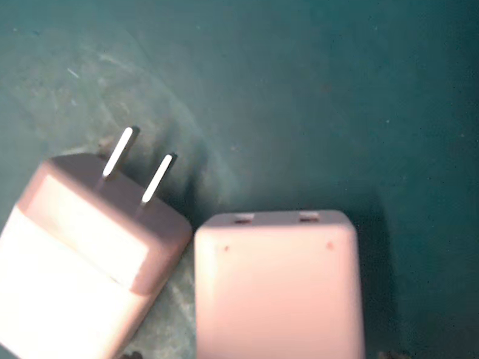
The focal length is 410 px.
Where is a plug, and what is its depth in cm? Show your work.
Location: (91, 243)
Opposite edges: (14, 205), (156, 296)
Size in the image = √((156 - 14)² + (296 - 205)²) = 169 px
True size ≈ 4.2 cm
Distance = focal length × true size / size in the image = 410 × 4.2 / 169 = 10.2 cm
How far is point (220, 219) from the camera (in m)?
0.107
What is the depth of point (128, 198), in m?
0.109
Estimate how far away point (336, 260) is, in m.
0.095
